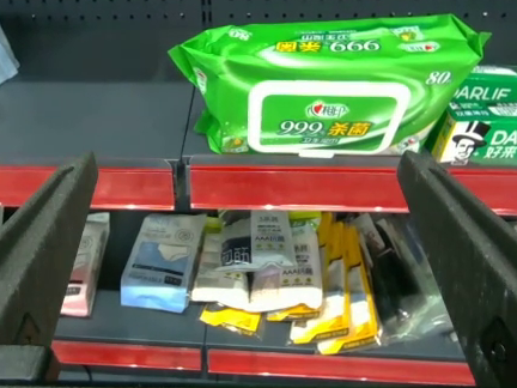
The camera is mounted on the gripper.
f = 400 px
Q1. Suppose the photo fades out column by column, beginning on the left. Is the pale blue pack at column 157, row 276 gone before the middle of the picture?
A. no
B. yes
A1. B

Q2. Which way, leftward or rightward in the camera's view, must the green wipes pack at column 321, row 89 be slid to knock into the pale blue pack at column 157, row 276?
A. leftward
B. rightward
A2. A

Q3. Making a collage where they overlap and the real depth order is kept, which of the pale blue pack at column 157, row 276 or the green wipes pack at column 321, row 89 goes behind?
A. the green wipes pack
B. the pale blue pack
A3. B

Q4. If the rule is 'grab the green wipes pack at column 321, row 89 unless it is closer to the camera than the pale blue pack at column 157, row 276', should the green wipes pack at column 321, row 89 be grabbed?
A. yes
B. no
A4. B

